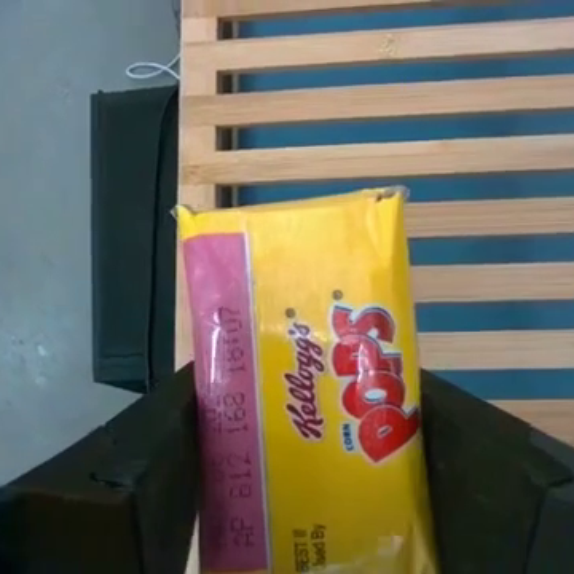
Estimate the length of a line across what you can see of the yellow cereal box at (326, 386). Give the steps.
True size ≈ 3.7 cm
Opposite edges: (198, 395), (417, 380)
Size in pixels = sqrt((417 - 198)^2 + (395 - 380)^2) = 220 px
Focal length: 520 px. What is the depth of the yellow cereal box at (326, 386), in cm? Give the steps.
Distance from the camera = focal length * true size / size in pixels = 520 * 3.7 / 220 = 8.7 cm
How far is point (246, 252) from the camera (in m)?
0.090
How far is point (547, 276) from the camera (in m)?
0.203
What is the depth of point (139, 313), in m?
0.724
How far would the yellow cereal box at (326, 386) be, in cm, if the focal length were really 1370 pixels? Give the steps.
Distance from the camera = focal length * true size / size in pixels = 1370 * 3.7 / 220 = 23.0 cm
